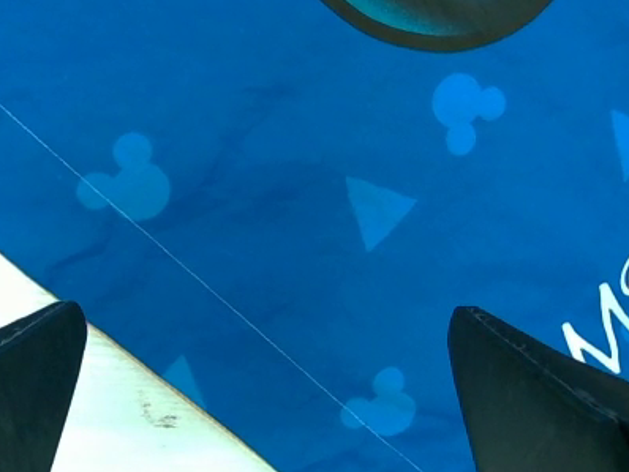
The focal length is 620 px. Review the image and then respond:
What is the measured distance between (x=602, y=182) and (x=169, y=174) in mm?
206

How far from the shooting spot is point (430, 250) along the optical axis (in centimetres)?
28.7

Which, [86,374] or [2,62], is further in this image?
[86,374]

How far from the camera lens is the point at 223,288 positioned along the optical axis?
26.5 centimetres

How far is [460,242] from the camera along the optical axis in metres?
0.290

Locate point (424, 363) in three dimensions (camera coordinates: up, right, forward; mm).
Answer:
(-61, 52, 294)

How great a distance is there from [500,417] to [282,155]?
0.169 meters

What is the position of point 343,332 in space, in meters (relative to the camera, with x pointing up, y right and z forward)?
(-0.044, 0.013, 0.282)

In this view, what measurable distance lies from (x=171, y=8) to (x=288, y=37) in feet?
0.158

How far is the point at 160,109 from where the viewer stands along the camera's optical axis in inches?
9.71

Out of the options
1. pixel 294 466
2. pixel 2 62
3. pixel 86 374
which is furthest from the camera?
pixel 294 466

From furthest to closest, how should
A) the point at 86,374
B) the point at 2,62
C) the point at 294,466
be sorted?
the point at 294,466 → the point at 86,374 → the point at 2,62

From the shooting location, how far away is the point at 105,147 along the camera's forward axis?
0.244 metres

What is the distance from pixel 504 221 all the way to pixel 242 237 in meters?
0.124

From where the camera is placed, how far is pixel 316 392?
0.928 ft

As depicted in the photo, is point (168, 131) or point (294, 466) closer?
point (168, 131)

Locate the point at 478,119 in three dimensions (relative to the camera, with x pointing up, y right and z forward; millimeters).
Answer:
(53, 74, 282)

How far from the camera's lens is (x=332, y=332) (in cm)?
28.0

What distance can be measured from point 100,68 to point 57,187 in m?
0.050

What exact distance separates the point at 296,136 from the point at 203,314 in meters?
0.086

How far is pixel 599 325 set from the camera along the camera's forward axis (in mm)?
317

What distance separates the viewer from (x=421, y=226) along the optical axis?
28.4cm

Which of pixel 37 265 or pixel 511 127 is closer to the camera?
pixel 37 265
